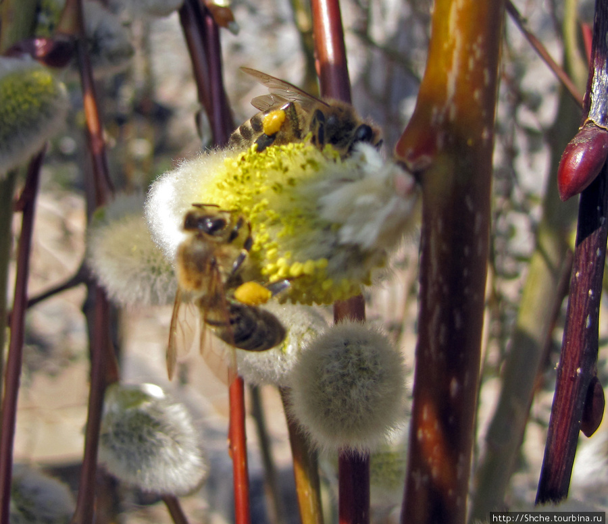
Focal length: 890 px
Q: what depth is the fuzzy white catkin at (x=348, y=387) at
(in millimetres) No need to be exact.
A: approx. 67mm
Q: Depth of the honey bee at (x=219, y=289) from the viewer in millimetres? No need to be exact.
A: approx. 74mm
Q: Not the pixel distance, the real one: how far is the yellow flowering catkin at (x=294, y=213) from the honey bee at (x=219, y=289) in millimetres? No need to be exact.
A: approx. 16mm
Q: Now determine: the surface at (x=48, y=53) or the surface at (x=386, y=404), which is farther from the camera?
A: the surface at (x=48, y=53)
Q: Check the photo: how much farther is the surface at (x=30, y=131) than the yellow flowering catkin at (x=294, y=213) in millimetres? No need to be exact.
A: approx. 35mm
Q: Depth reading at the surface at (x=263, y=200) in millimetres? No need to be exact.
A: approx. 63mm
